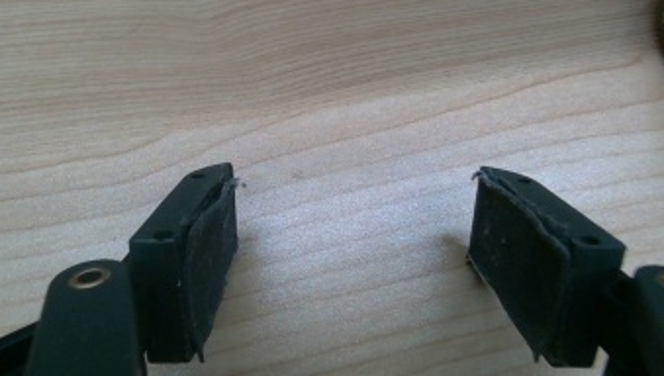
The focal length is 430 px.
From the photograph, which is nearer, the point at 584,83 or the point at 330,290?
the point at 330,290

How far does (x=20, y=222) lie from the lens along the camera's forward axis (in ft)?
0.348

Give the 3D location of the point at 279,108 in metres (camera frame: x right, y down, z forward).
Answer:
(-0.016, -0.024, 0.127)

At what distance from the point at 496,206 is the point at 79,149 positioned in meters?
0.110

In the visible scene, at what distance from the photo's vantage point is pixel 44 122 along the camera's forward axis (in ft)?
0.396

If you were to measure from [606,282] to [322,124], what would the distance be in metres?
0.081

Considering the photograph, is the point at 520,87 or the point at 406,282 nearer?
the point at 406,282

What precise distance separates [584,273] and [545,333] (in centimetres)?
1.2

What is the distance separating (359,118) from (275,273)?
5.2 cm

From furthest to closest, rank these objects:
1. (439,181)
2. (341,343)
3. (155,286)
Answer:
(439,181)
(341,343)
(155,286)

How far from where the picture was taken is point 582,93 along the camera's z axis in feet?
0.444

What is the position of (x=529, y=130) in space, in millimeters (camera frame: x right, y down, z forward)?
(59, -17, 128)

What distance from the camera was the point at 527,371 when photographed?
0.318 feet

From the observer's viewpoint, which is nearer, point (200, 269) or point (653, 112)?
point (200, 269)

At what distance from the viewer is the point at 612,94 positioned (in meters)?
0.136

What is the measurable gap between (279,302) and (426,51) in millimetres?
94

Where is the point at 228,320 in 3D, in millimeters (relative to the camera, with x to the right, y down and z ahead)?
(-24, 31, 98)

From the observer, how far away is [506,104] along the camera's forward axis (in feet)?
0.432

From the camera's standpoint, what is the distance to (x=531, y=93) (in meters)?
0.134

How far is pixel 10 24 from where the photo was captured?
13.8cm

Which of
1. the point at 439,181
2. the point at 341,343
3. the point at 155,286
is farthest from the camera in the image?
the point at 439,181

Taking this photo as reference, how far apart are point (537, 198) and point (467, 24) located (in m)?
0.090

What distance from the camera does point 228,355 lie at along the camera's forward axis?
95 mm
